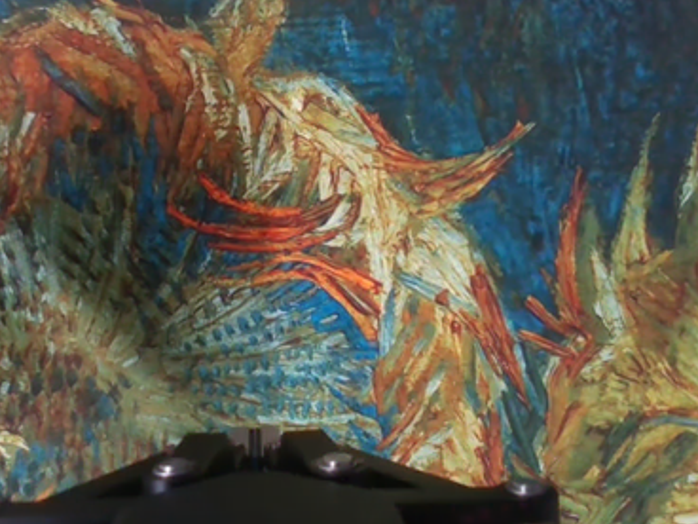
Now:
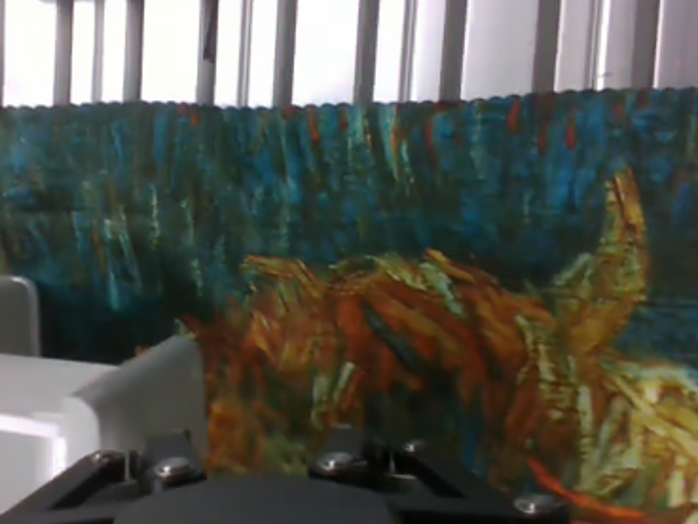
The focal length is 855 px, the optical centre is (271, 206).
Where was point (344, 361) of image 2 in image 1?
[25, 111]
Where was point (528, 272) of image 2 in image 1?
[187, 8]
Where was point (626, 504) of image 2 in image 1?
[285, 204]
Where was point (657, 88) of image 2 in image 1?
out of view
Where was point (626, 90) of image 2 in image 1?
out of view
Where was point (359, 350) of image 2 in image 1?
[39, 99]
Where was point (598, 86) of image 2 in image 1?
out of view
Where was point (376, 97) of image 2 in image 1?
out of view
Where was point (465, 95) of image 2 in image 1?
out of view
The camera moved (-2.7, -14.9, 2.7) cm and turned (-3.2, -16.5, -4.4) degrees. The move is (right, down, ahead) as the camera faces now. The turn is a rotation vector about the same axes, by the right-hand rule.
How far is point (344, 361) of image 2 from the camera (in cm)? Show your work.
Match in image 1: (25, 111)
Lens distortion: small
Without the rotation = (25, 111) rotated by (3.2, 16.5, 4.4) degrees = (286, 58)
Shift in y = 58 - 361 = -303 px
Pixels from centre = 58 - 206 = -148 px
Depth = (focal length * move down - pixels from centre * move ahead) / shift = (855 * (-14.9) - (-148) * 2.7) / (-303) = (-12739.5 - (-399.6)) / (-303) = -12339.9 / (-303) = 40.7 cm
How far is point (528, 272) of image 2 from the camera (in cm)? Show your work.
Match in image 1: (187, 8)
Lens distortion: small
Without the rotation = (187, 8) rotated by (3.2, 16.5, 4.4) degrees = (454, -43)
Shift in y = -43 - 272 = -315 px
Pixels from centre = -43 - 206 = -249 px
Depth = (focal length * move down - pixels from centre * move ahead) / shift = (855 * (-14.9) - (-249) * 2.7) / (-315) = (-12739.5 - (-672.3)) / (-315) = -12067.2 / (-315) = 38.3 cm
